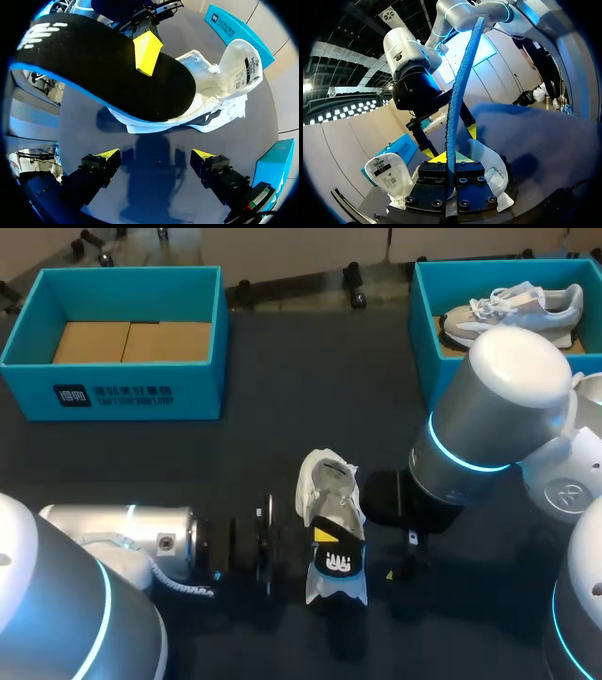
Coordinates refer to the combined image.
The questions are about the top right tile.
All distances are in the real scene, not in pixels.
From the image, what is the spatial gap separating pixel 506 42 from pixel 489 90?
1345 millimetres

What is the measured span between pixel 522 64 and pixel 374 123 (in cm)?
392.5

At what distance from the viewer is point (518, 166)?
0.144m

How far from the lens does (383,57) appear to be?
10.999ft

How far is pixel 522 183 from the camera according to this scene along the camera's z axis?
4.12 inches

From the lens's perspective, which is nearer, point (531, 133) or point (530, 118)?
point (531, 133)

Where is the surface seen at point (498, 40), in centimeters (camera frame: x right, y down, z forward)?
(110.6, -174.8, 164.8)

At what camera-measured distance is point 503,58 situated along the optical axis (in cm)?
177.9

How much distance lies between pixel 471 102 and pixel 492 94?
52.3 centimetres

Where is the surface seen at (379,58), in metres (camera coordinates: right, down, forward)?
(-3.481, -2.687, 3.226)

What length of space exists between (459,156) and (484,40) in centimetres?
166.5

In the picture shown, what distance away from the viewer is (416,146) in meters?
0.693

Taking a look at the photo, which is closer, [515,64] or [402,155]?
[402,155]

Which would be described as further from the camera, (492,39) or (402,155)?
(492,39)

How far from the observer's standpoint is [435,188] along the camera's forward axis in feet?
0.180

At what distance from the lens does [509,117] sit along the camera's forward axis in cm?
34.1

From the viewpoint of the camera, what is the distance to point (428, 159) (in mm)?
412

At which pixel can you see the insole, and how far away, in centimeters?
(461,80), 6.9 centimeters
